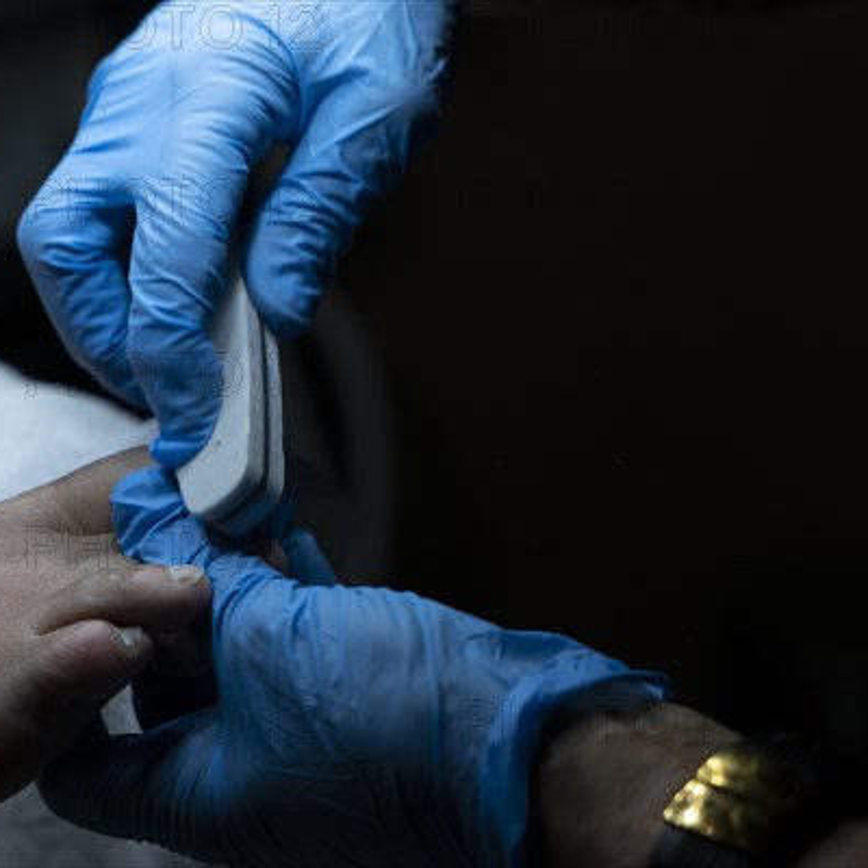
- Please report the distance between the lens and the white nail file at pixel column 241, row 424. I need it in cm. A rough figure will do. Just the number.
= 49
